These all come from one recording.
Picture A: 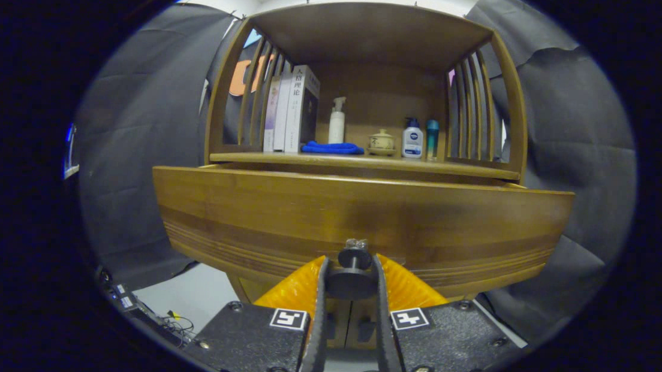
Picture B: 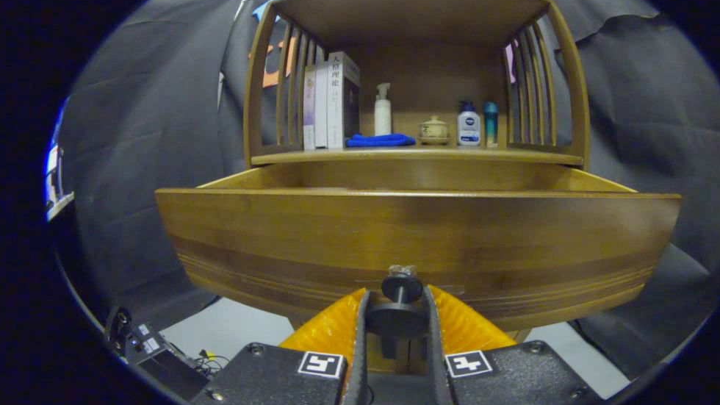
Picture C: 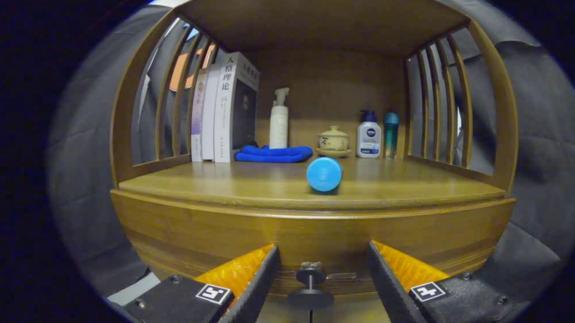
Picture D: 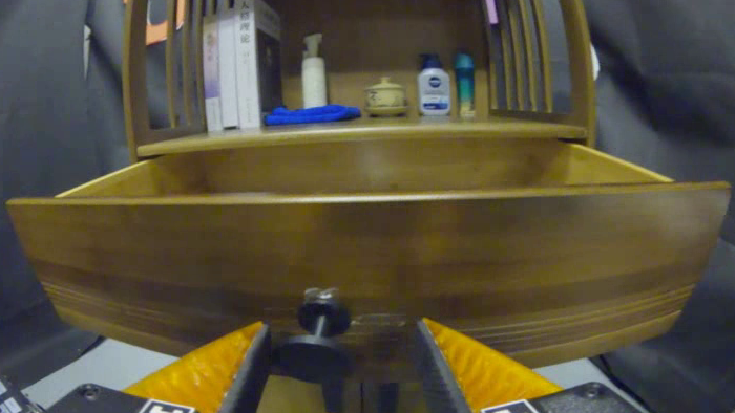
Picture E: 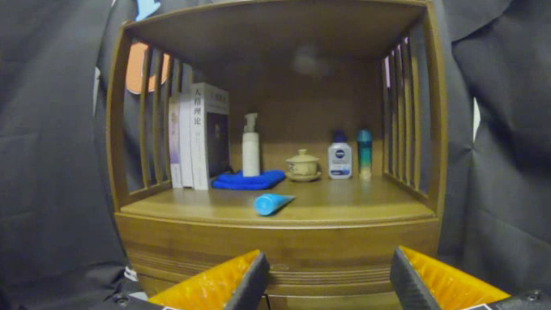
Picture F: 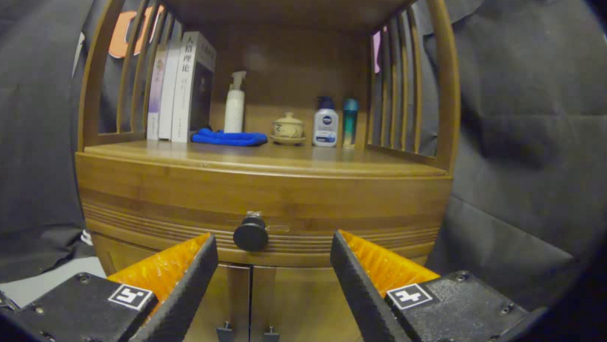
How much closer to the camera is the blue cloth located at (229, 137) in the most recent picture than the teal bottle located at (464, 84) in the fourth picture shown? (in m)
0.107 m
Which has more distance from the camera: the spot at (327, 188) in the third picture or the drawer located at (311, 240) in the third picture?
the spot at (327, 188) in the third picture
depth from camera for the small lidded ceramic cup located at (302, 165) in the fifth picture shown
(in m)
0.618 m
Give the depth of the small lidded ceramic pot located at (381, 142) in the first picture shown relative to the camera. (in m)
0.573 m
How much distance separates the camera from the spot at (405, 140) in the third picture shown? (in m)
0.427 m
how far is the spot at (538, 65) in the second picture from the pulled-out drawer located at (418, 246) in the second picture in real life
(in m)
0.526 m
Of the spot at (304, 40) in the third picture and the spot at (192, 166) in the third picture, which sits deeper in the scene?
the spot at (304, 40) in the third picture
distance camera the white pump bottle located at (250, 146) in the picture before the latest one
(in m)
0.666 m
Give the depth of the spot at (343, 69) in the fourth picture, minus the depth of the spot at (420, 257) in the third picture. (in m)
0.501 m
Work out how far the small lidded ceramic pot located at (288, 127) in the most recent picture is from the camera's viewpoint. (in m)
0.575 m
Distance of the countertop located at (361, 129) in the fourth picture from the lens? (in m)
0.332 m
